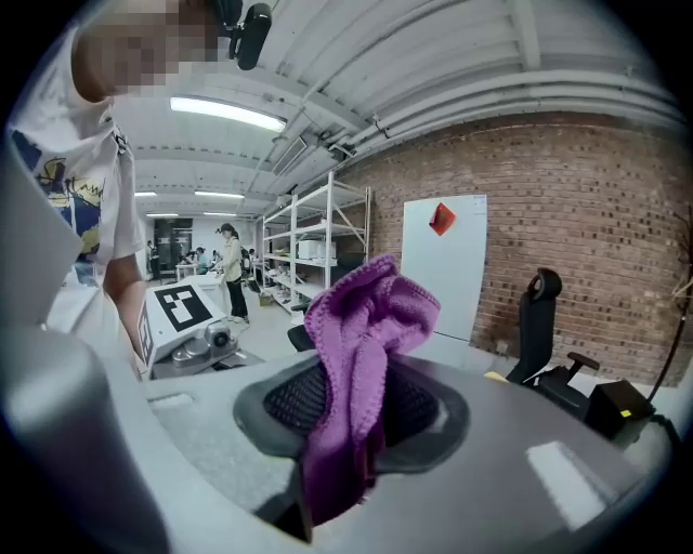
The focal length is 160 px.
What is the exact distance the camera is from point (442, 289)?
0.869 meters

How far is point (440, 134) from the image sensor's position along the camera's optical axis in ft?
3.986

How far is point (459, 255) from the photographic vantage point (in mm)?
785

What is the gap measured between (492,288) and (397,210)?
119.1 centimetres

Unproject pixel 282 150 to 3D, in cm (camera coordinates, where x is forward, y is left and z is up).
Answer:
(221.9, 112.3, 206.1)

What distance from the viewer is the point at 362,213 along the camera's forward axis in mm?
2031

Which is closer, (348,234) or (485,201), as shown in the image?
(485,201)

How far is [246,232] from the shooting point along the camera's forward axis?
463.8 cm

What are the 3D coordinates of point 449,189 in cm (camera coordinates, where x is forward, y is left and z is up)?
(125.5, -90.3, 77.6)

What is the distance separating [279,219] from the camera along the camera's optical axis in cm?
328.7

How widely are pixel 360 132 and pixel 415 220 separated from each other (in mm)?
1319

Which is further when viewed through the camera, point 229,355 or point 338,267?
point 338,267

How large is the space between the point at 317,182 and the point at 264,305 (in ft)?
8.540

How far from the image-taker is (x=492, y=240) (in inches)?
41.33

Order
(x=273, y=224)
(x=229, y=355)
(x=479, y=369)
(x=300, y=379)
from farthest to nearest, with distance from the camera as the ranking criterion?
(x=273, y=224) → (x=479, y=369) → (x=229, y=355) → (x=300, y=379)

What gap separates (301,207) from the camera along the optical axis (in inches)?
89.93

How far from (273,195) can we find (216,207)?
1.824 m

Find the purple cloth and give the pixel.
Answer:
(356, 356)
